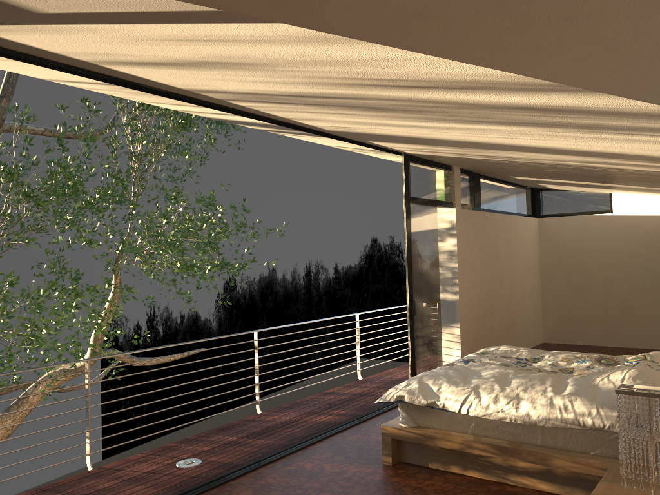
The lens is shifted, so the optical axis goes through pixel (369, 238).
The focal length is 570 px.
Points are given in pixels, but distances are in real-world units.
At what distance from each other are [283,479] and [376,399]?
6.89 ft

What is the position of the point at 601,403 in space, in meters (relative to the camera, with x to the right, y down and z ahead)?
(1.31, 0.94, 3.24)

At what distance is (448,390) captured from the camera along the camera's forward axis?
3784mm

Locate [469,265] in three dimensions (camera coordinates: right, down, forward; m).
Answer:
(1.20, 0.32, 6.88)

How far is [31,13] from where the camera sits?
2.10 m

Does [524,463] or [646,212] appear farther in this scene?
[646,212]

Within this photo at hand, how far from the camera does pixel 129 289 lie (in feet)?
26.3

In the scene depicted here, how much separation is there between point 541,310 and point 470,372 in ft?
17.3

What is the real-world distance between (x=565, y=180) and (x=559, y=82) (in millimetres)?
5118

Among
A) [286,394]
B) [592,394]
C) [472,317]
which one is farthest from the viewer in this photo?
[286,394]

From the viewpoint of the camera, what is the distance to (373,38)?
78.8 inches

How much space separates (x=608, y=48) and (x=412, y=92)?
1.01 m

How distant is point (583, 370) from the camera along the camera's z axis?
405 centimetres

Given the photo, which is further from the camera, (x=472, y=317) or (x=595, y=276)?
(x=595, y=276)

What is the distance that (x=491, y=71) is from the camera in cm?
227

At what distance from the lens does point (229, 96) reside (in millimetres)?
3442

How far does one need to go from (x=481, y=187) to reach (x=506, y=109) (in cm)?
459

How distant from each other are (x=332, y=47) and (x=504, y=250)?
20.0 feet

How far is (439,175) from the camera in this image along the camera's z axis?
21.0ft

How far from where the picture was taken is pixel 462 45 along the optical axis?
2034 mm

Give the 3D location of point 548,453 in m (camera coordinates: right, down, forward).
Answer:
(1.04, 1.25, 3.31)

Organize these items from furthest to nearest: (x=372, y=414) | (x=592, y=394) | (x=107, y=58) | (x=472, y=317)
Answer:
(x=472, y=317) > (x=372, y=414) > (x=592, y=394) > (x=107, y=58)
